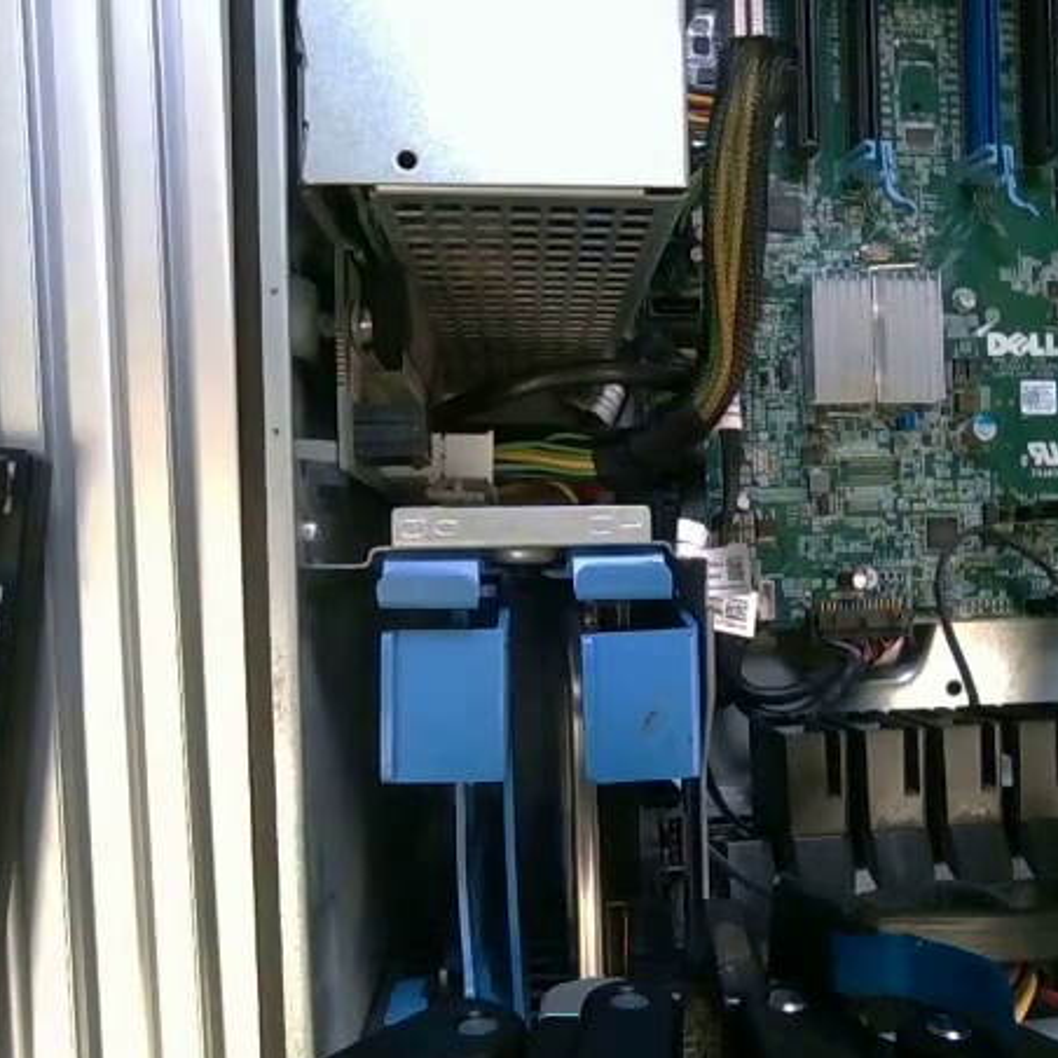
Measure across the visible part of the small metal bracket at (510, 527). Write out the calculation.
Actual size ≈ 4.4 cm
Opposite edges: (392, 527), (651, 527)
Size in pixels = 651 - 392 = 259 px
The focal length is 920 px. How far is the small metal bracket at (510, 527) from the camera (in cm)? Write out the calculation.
Distance = focal length · actual size / size in pixels = 920 · 4.4 / 259 = 15.6 cm
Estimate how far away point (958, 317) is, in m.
0.304
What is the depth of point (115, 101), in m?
0.297
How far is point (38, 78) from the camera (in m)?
0.294
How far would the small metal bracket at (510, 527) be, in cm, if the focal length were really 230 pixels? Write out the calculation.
Distance = focal length · actual size / size in pixels = 230 · 4.4 / 259 = 3.9 cm
